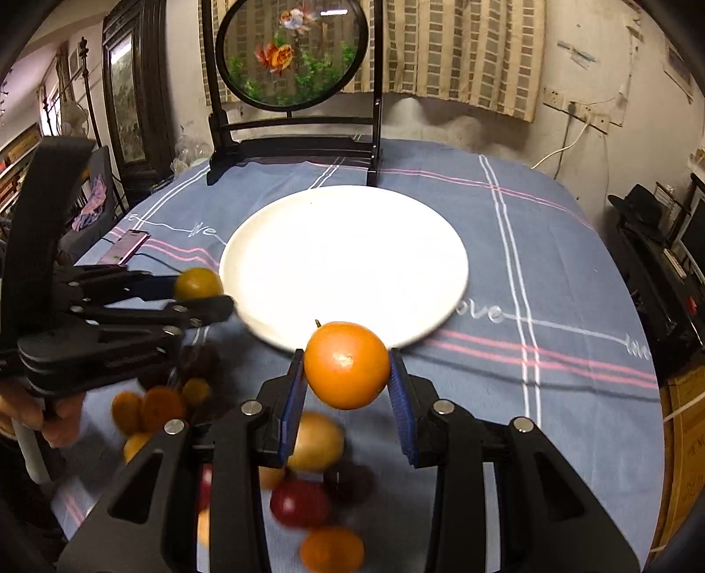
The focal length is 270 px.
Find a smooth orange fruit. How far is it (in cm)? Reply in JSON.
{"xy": [346, 361], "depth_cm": 9.7}
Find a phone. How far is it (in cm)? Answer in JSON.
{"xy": [131, 241], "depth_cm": 34.2}
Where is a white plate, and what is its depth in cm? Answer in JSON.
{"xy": [370, 257], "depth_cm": 29.6}
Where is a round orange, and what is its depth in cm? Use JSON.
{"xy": [162, 404], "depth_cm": 15.4}
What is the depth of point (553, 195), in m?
0.402
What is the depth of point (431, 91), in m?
0.737
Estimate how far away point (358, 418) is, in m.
0.182
